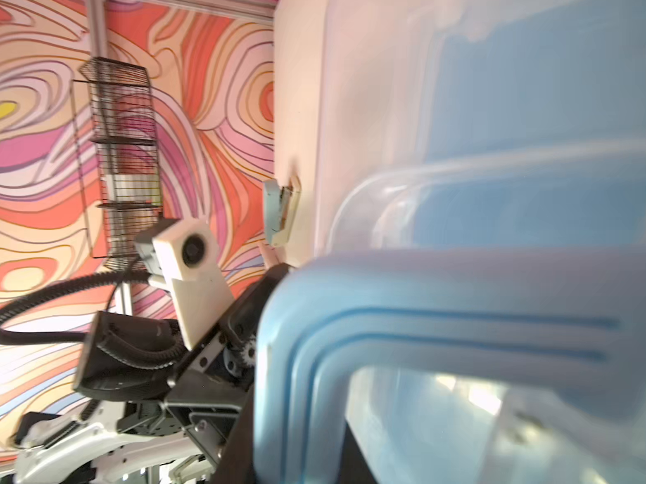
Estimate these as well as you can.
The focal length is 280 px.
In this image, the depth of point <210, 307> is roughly 20.2 centimetres.
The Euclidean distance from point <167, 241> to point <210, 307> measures 6.6 centimetres.
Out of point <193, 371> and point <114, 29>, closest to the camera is point <193, 371>.
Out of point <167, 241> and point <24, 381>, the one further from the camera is point <24, 381>.
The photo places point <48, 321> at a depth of 57.5 centimetres.
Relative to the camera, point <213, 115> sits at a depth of 65.8 centimetres.
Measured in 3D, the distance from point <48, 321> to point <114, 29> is 64.6 centimetres.
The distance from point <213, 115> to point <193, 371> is 65.2 centimetres.
